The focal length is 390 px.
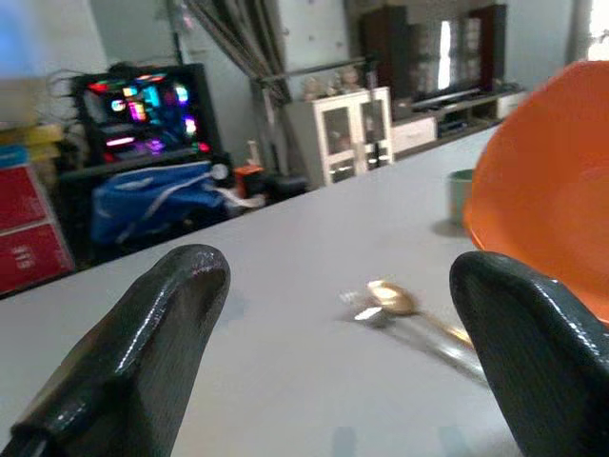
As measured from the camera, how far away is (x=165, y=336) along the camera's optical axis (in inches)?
2.66

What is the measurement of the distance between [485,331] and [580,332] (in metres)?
0.03

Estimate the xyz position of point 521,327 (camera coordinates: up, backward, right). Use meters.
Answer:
(-0.019, -0.073, 0.040)

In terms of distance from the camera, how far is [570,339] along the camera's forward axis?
0.06 metres

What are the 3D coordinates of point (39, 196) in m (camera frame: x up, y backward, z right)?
(0.062, -0.726, -0.511)

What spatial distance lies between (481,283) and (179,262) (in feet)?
0.22

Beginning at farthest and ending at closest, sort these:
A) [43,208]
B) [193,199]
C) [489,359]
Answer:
[193,199]
[43,208]
[489,359]

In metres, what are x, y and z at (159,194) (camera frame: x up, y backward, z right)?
(0.076, -0.847, -0.329)

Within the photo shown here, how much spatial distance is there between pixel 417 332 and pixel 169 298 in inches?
13.80

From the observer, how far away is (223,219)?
938mm

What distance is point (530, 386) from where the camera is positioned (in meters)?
0.07

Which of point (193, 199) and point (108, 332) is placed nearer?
point (108, 332)

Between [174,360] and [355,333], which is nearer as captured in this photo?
[174,360]

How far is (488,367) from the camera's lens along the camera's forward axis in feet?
0.29

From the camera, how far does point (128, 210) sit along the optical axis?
0.84 m

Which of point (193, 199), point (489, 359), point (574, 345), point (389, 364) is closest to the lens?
point (574, 345)

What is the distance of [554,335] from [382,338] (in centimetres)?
33.1

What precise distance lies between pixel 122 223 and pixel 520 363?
0.89 m

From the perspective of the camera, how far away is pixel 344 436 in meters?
0.28

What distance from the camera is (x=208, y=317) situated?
0.09 metres

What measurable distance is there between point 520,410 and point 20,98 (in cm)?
113.3

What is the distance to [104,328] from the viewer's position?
64 mm

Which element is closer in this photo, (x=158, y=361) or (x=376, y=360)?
(x=158, y=361)
